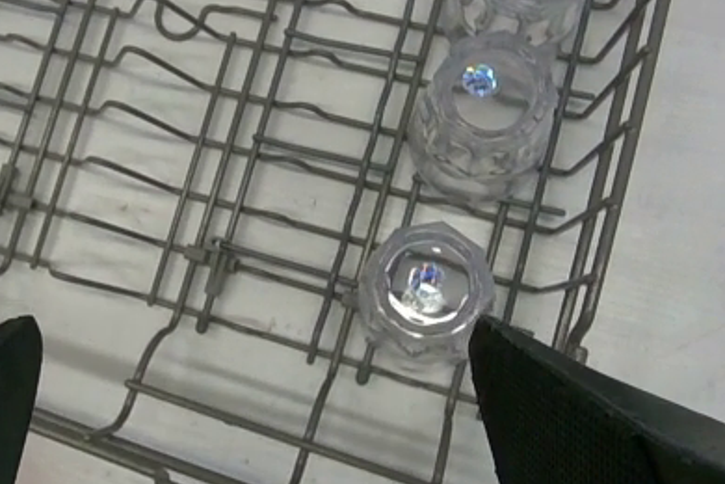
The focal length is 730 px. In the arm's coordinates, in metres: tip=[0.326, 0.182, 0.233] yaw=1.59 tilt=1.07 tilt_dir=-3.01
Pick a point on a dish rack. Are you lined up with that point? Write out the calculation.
Dish rack: at (79, 54)
Spot straight below the gripper: (347, 339)
Gap right in the image ≈ -0.145 m
Gap up in the image ≈ 0.158 m
Image right, in the arm's axes = (cos(yaw), sin(yaw)) = (cos(1.59), sin(1.59)) = (-0.019, 1.000)
Image up, in the arm's axes = (-sin(yaw), cos(yaw)) = (-1.000, -0.019)
Move = gap right × image right + gap up × image up = -0.145 × (-0.019, 1.000) + 0.158 × (-1.000, -0.019) = (-0.155, -0.148) m
New position = tip + move = (0.326, 0.182) + (-0.155, -0.148) = (0.171, 0.034) m
Distance to move = √((-0.155)² + (-0.148)²) = 0.214 m
Lined up (within 0.02 m)? 0.214 ≥ 0.02, so no
